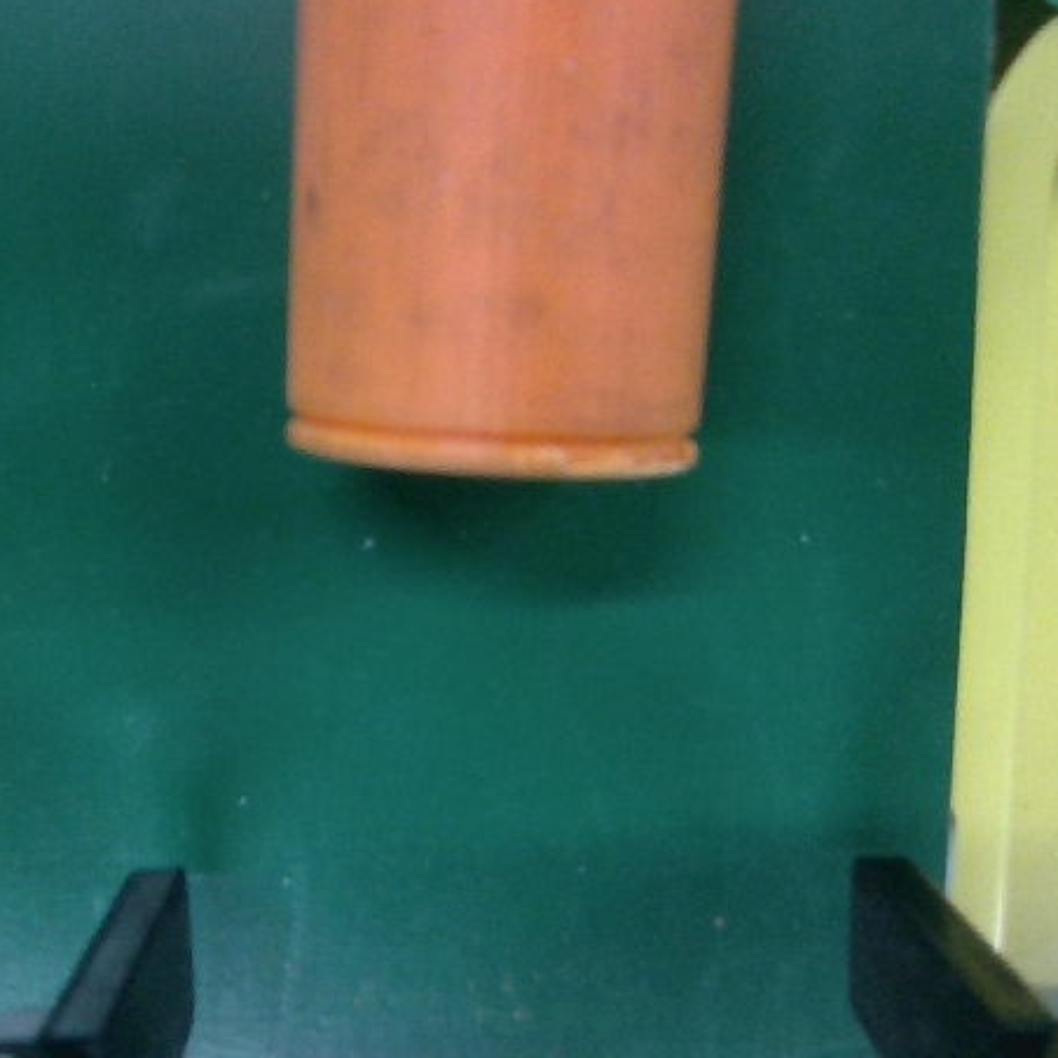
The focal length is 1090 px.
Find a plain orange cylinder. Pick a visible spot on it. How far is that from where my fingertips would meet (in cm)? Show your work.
Where the fingertips would meet: pixel (513, 888), depth ≈ 16.0 cm
Plain orange cylinder: pixel (513, 97), depth ≈ 10.7 cm
Ahead = object depth − fingertip depth = 10.7 − 16.0 = -5.3 cm
Right of the fingertips ≈ -0.4 cm
Down from the fingertips ≈ -9.7 cm
Distance = √(ahead² + right² + down²) = √((-5.3)² + (-0.4)² + (-9.7)²) = 11.1 cm
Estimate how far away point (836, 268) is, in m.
0.140
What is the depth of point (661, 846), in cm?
15.3
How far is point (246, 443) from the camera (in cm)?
14.2
